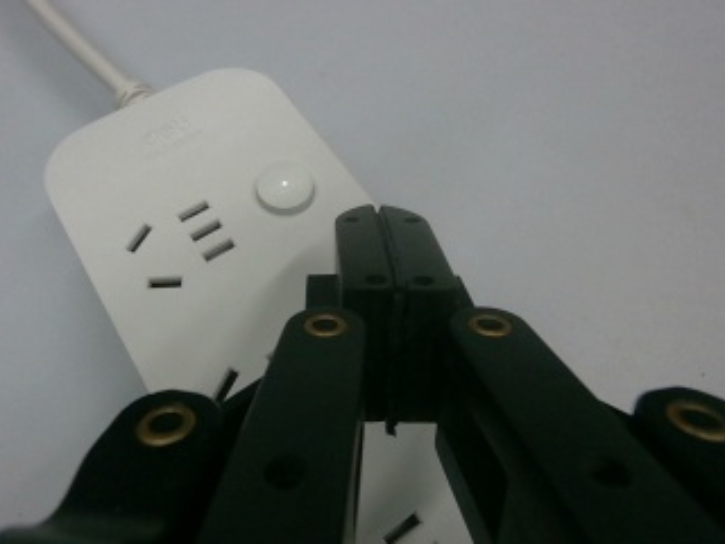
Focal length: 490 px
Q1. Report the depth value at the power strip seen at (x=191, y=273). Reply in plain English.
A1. 11.4 cm or so.

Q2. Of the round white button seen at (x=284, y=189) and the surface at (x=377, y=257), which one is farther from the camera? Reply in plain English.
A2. The round white button seen at (x=284, y=189), by depth.

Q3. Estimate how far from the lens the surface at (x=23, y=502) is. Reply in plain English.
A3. I'd estimate 11.7 cm.

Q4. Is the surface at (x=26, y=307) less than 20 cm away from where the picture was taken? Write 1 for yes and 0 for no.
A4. 1

